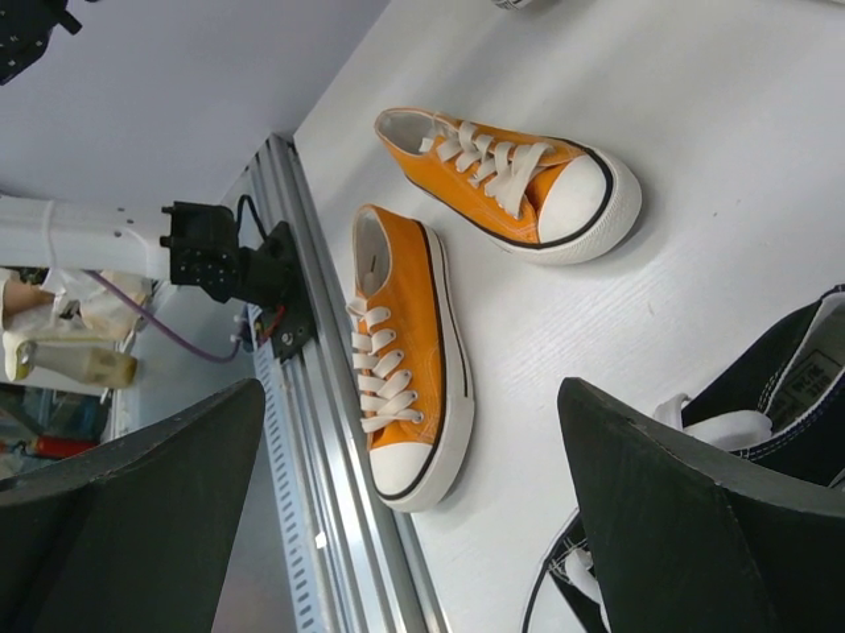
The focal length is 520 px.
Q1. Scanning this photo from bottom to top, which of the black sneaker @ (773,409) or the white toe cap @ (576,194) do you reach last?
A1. the white toe cap

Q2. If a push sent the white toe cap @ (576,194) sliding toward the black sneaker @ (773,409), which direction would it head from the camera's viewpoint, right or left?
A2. right

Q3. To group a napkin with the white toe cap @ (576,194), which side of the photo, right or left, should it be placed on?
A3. right

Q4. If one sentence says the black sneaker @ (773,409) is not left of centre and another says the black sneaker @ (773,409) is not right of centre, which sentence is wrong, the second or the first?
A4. the second

